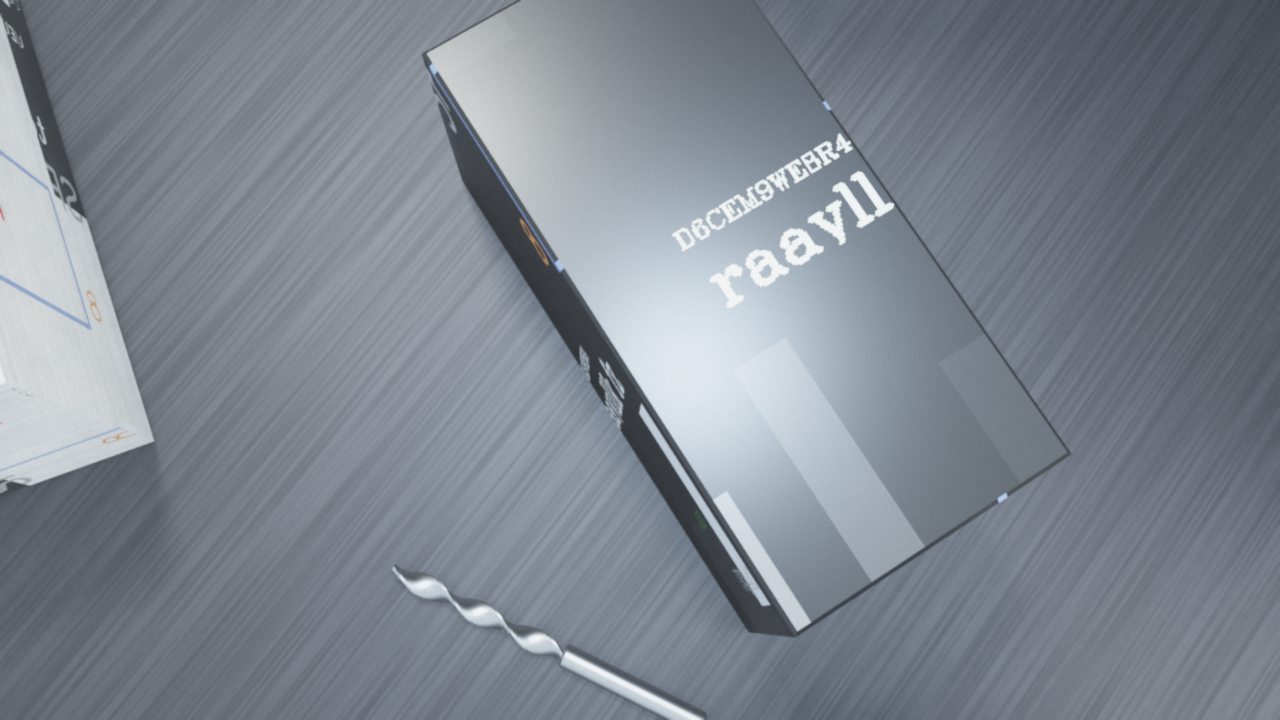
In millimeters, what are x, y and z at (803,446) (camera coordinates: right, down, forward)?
(29, 15, 220)

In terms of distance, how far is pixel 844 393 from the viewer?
0.222 metres

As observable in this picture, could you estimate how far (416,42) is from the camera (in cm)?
31.0

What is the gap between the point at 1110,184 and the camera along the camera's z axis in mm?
308

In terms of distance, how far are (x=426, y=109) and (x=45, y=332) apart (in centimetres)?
10.6

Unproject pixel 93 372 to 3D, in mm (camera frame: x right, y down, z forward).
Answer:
(-116, 3, 263)

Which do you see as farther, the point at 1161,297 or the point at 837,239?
the point at 1161,297

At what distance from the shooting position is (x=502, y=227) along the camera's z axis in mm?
277

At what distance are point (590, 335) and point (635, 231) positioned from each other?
0.024 metres

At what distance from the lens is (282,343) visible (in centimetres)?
29.4

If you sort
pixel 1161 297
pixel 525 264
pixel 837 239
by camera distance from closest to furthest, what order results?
pixel 837 239
pixel 525 264
pixel 1161 297

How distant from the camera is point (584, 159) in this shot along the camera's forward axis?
23.0 centimetres

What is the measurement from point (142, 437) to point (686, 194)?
5.52 inches

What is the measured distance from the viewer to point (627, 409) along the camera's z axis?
9.97 inches

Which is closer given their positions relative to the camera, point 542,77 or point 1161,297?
point 542,77

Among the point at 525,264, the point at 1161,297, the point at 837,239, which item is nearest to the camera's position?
the point at 837,239

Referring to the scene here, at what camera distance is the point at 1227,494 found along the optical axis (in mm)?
294

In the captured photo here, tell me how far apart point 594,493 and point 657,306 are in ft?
0.254

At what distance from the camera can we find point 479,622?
27.9 cm

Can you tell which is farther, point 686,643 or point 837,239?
point 686,643

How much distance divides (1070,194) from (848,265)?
10.8 centimetres

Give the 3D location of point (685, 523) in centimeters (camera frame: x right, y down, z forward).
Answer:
(1.0, 3.6, 27.5)
